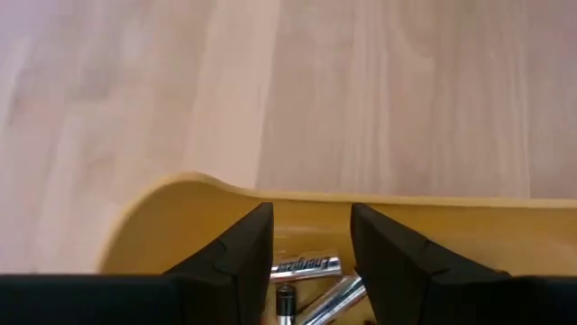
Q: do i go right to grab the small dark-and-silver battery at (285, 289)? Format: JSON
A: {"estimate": false}
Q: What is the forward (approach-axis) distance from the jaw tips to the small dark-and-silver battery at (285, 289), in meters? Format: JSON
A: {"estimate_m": 0.020}
